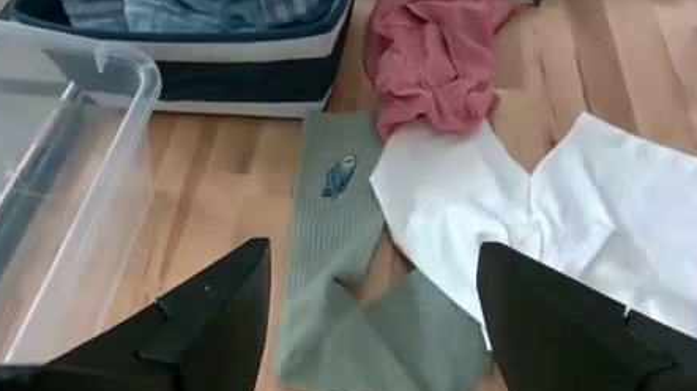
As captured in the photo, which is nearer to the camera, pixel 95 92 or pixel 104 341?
pixel 104 341

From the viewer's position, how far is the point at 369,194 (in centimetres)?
45.2

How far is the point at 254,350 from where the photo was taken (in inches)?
3.66

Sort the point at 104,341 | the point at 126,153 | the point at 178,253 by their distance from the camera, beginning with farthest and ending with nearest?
the point at 178,253, the point at 126,153, the point at 104,341

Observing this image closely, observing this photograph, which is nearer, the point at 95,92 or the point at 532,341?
the point at 532,341

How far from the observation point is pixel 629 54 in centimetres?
54.9

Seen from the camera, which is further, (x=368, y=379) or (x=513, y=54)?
(x=513, y=54)

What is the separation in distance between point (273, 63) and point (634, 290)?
0.341m

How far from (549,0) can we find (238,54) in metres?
0.393

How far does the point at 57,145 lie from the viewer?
0.484 m

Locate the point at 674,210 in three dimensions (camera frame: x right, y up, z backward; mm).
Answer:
(274, -12, -435)

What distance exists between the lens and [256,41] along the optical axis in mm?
424

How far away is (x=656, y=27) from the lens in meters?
0.574

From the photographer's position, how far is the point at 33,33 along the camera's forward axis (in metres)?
0.393

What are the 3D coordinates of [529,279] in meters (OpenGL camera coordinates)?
(0.030, -0.014, -0.086)

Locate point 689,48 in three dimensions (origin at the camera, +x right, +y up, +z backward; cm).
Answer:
(36.9, 16.0, -55.3)

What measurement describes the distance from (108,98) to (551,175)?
15.95 inches

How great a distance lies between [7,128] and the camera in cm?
45.3

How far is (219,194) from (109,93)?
13.2 cm

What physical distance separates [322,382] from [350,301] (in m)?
0.064

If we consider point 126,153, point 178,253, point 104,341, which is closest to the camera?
point 104,341

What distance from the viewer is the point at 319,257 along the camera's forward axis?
0.420 m

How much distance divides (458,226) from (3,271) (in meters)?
0.377
